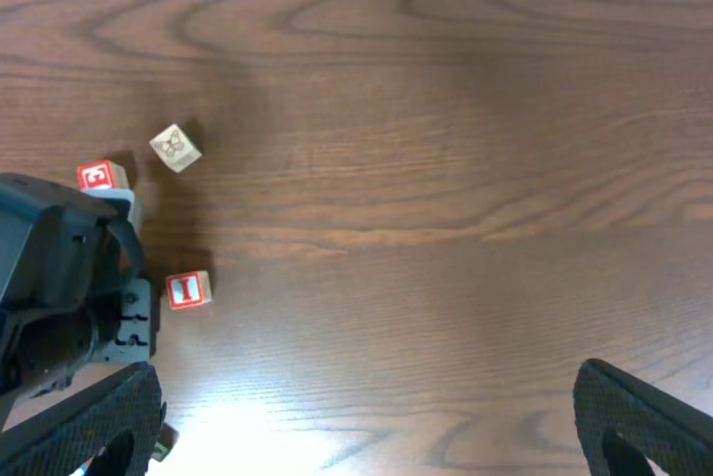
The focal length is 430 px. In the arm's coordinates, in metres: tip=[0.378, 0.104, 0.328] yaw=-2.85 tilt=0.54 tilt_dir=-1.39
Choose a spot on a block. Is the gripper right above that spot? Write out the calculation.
Block: pixel (176, 151)
Going straight down, the gripper lands at: (340, 307)
Offset right in the picture ≈ -0.156 m
Offset up in the picture ≈ 0.146 m
Picture right, in the arm's axes = (cos(yaw), sin(yaw)) = (cos(-2.85), sin(-2.85)) = (-0.958, -0.287)
Picture up, in the arm's axes = (-sin(yaw), cos(yaw)) = (0.287, -0.958)
Move = offset right * picture right + offset up * picture up = -0.156 * (-0.958, -0.287) + 0.146 * (0.287, -0.958) = (0.191, -0.095) m
New position = tip + move = (0.378, 0.104) + (0.191, -0.095) = (0.569, 0.009) m
Length of the move = sqrt(0.191^2 + (-0.095)^2) = 0.213 m
Lined up (within 0.02 m)? 0.213 >= 0.02, so no
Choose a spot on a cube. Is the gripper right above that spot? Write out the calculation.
Cube: pixel (99, 173)
Going straight down, the gripper lands at: (340, 307)
Offset right in the picture ≈ -0.223 m
Offset up in the picture ≈ 0.123 m
Picture right, in the arm's axes = (cos(yaw), sin(yaw)) = (cos(-2.85), sin(-2.85)) = (-0.958, -0.287)
Picture up, in the arm's axes = (-sin(yaw), cos(yaw)) = (0.287, -0.958)
Move = offset right * picture right + offset up * picture up = -0.223 * (-0.958, -0.287) + 0.123 * (0.287, -0.958) = (0.249, -0.054) m
New position = tip + move = (0.378, 0.104) + (0.249, -0.054) = (0.627, 0.050) m
Length of the move = sqrt(0.249^2 + (-0.054)^2) = 0.255 m
Lined up (within 0.02 m)? 0.255 >= 0.02, so no
